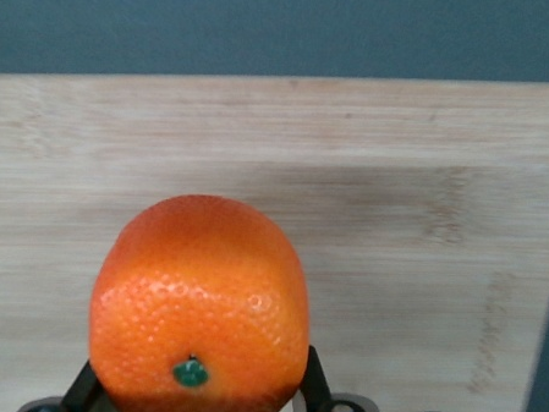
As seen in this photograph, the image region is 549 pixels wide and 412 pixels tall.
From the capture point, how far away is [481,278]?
22.9 cm

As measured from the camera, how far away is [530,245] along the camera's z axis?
0.738 feet

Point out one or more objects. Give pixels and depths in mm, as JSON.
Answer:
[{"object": "orange", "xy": [198, 317], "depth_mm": 116}]

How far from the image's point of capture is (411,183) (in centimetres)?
21.3

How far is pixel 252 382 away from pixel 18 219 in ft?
0.48

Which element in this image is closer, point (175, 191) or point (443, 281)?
point (175, 191)

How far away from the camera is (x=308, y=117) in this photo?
20.2 cm

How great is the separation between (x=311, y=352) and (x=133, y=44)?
5.70 inches

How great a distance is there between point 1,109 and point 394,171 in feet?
0.56

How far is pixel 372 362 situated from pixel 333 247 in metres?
0.07

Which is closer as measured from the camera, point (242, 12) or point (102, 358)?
point (102, 358)

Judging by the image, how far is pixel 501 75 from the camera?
0.700 feet

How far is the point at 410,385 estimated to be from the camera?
0.25 metres

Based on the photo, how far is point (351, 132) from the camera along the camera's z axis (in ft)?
0.67

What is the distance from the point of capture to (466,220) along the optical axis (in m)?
0.22

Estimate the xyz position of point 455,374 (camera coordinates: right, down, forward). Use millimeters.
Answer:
(91, 85, 245)

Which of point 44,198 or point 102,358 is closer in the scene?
point 102,358

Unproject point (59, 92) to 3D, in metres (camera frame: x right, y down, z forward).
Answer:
(-0.091, -0.048, 0.193)
